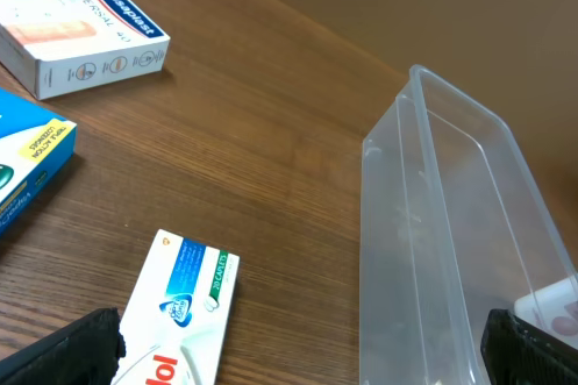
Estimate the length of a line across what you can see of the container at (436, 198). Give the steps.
Real size ≈ 15.8 cm
Opposite edges: (362, 234), (557, 234)
Apparent size = 557 - 362 = 195 px
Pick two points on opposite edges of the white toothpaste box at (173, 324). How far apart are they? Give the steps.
Real size ≈ 5.0 cm
Opposite edges: (124, 314), (224, 335)
Apparent size = √((224 - 124)² + (335 - 314)²) = 102 px
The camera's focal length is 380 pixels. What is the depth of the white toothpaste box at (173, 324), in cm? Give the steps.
Depth = focal length · real size / apparent size = 380 · 5.0 / 102 = 18.6 cm
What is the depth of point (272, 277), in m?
0.262
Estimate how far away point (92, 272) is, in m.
0.205
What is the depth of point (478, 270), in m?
0.340
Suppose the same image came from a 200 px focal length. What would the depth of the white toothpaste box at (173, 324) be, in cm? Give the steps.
Depth = focal length · real size / apparent size = 200 · 5.0 / 102 = 9.8 cm
